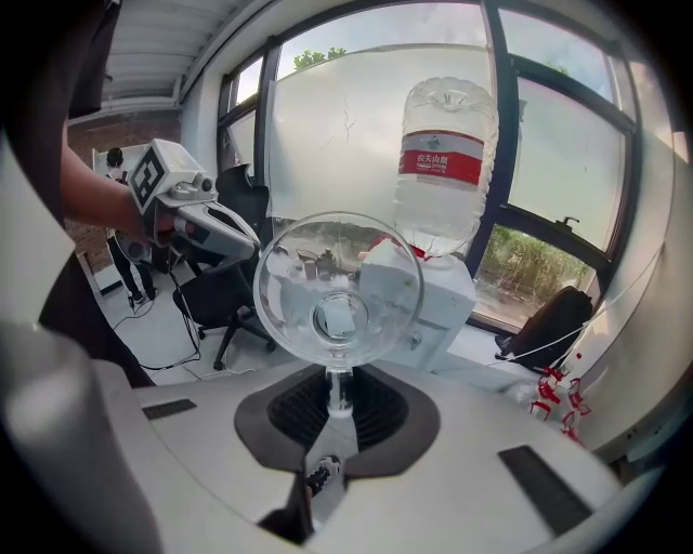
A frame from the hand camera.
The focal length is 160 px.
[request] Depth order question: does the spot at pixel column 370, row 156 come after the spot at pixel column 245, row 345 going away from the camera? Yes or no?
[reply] no
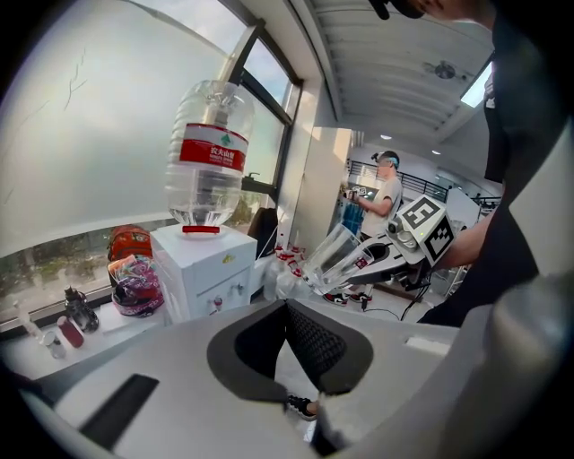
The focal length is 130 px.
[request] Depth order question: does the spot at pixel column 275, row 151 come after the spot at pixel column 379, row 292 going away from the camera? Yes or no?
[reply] no
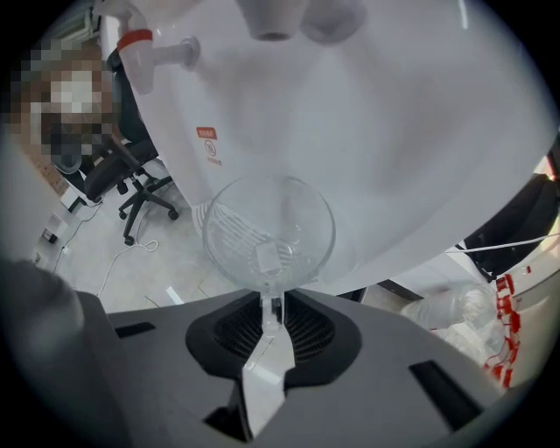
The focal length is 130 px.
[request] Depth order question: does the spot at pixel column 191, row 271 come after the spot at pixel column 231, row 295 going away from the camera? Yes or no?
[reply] yes
